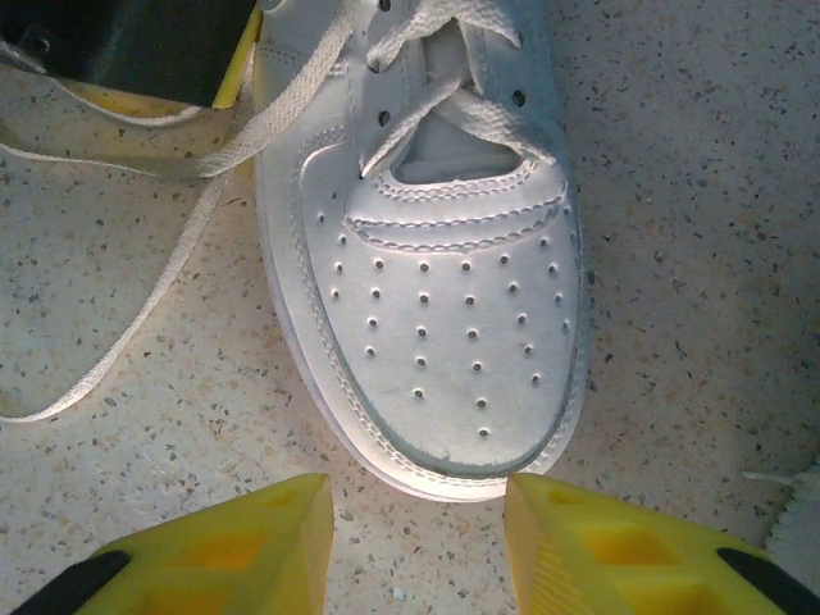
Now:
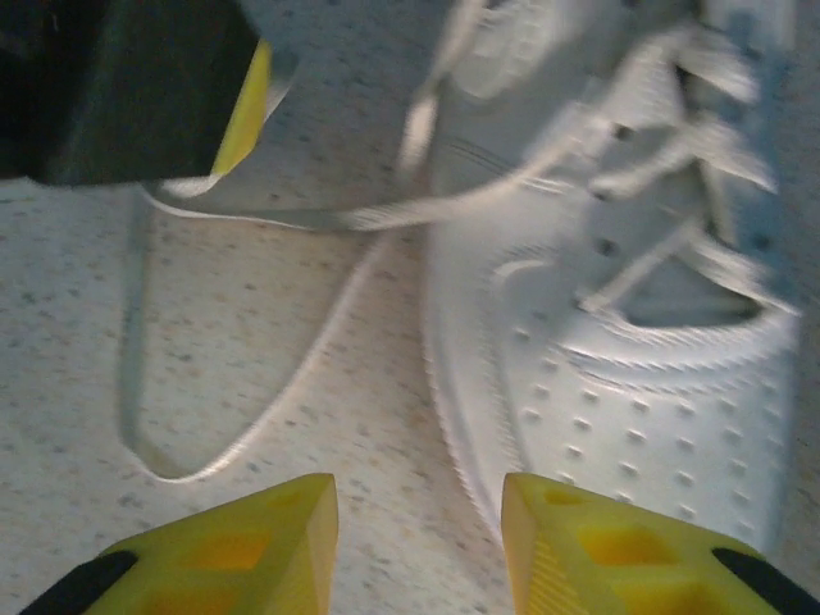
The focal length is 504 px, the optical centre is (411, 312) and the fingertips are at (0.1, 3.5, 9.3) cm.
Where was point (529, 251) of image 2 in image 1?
[325, 137]
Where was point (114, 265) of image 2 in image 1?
out of view
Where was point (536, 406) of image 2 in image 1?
[336, 284]
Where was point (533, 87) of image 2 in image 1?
out of view
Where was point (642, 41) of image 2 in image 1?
out of view
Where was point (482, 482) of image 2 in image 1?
[312, 377]
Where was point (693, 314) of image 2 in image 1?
[463, 172]
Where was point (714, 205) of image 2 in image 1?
[468, 61]
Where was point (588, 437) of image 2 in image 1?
[383, 305]
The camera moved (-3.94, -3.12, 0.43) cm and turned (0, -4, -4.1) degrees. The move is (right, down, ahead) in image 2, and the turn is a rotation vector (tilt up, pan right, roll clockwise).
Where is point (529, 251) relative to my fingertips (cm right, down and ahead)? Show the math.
Same point in image 1: (325, 137)
Lens distortion: small
Corrected for the turn = (325, 137) rotated by (0, 4, 4.1) degrees = (373, 134)
Disparity in x = 373 - 529 = -156 px
Pixels from centre = 373 - 411 = -38 px
Depth = (focal length * move right - pixels from centre * move ahead) / disparity = (504 * (-3.94) - (-38) * 0.43) / (-156) = (-1985.76 - (-16.34)) / (-156) = -1969.42 / (-156) = 12.6 cm
Right of the camera = (x - centre x) * depth / focal length = (529 - 411) * 12.6 / 504 = 2.9 cm
Down from the camera = (y - centre y) * depth / focal length = (251 - 312) * 12.6 / 504 = -1.5 cm
Offset = (right, down, depth) - fingertips = (2.9, -1.5, 12.6) - (0.1, 3.5, 9.3) = (2.8, -5.0, 3.3) cm
Is that point where the fingertips would close? no
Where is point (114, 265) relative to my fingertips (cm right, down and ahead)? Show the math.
Same point in image 1: out of view, so can't triangulate
Depth ~ 19.2 cm
Right of the camera ~ -11.5 cm
Down from the camera ~ -1.8 cm
Offset = (right, down, depth) - fingertips = (-11.5, -1.8, 19.2) - (0.1, 3.5, 9.3) = (-11.6, -5.3, 9.9) cm
Is that point where the fingertips would close? no
